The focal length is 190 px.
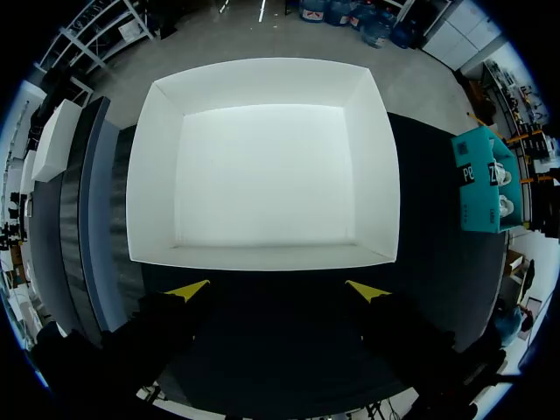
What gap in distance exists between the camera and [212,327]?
343mm

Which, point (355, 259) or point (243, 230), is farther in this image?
point (243, 230)

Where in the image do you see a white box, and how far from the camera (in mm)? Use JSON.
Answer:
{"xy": [150, 175], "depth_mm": 256}

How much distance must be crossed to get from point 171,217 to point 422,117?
0.680 metres

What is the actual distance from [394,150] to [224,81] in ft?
0.987

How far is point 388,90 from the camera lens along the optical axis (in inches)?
11.81

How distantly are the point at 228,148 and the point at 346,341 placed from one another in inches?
20.20

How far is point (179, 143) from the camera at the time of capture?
0.347 meters

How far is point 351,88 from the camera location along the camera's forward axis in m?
0.274

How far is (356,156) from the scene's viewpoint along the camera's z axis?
0.324 meters

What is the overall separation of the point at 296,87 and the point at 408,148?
0.990ft

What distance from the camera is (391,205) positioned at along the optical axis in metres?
0.218

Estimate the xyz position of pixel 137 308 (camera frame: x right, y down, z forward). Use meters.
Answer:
(-0.386, 0.258, 0.348)

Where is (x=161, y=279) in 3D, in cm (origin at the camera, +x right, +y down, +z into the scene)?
(-26.9, 14.9, 34.5)

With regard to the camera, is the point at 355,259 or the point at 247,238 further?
the point at 247,238

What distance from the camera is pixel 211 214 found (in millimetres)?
346

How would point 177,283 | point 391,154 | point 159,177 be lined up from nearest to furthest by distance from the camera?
point 391,154, point 159,177, point 177,283

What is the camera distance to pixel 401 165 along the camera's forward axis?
1.152ft
